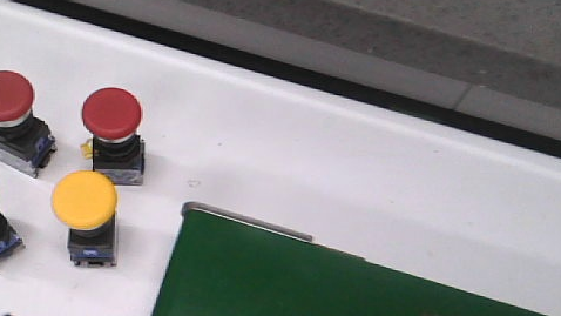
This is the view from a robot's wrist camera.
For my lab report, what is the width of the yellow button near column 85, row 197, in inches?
1.4
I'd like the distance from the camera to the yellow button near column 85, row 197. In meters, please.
0.334
